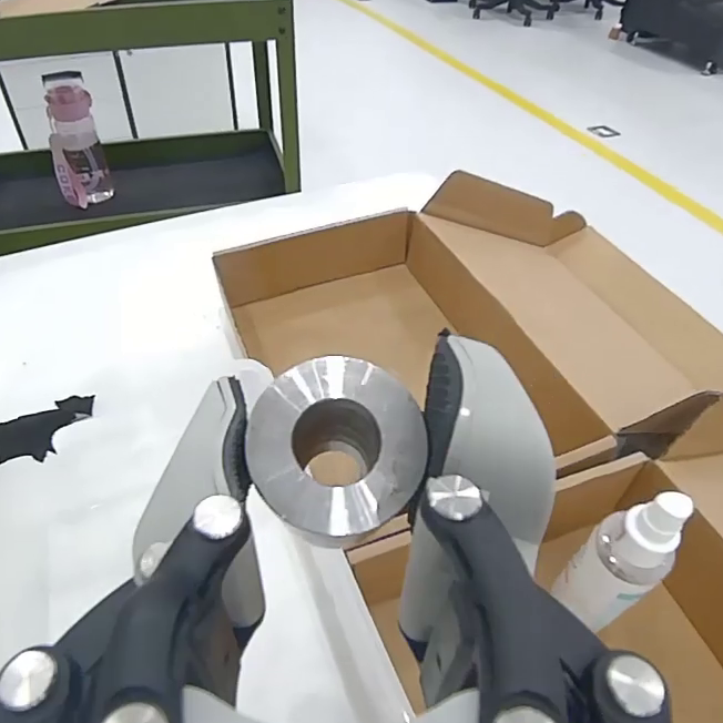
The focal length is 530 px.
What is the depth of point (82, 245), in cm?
62.8
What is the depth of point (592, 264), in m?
0.61
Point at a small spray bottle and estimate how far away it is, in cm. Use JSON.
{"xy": [631, 550], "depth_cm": 25.5}
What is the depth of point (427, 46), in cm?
313.0
